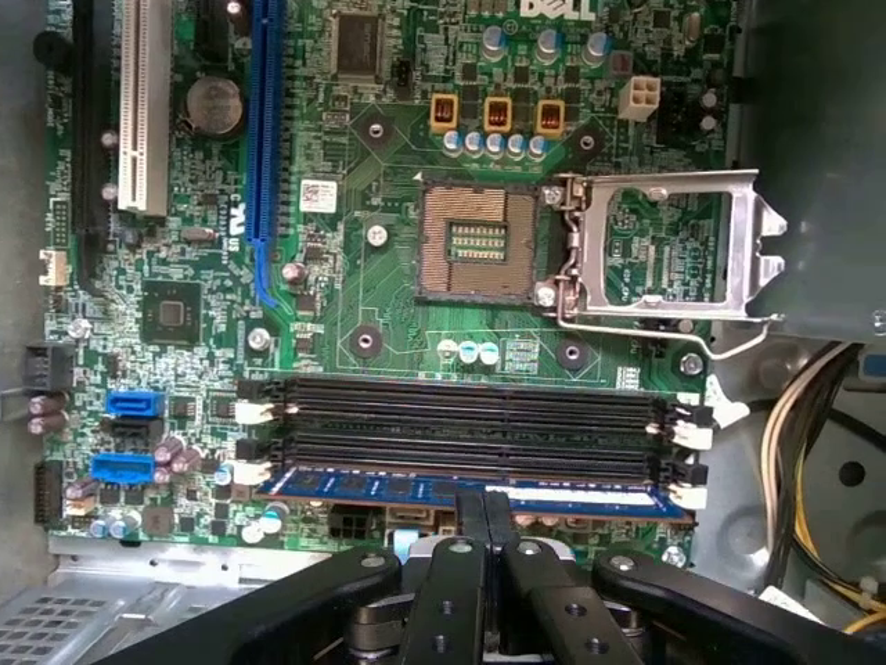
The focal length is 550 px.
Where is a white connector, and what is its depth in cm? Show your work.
Pixel: (146, 49)
Endpoints: (121, 107), (169, 108)
Span in the image = √((169 − 121)² + (108 − 107)²) = 48 px
True span ≈ 1.5 cm
Depth = focal length × true span / span in the image = 550 × 1.5 / 48 = 17.2 cm
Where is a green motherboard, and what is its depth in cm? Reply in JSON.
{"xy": [432, 117], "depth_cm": 18.7}
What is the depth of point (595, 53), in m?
0.184
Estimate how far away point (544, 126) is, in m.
0.188
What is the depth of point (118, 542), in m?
0.214
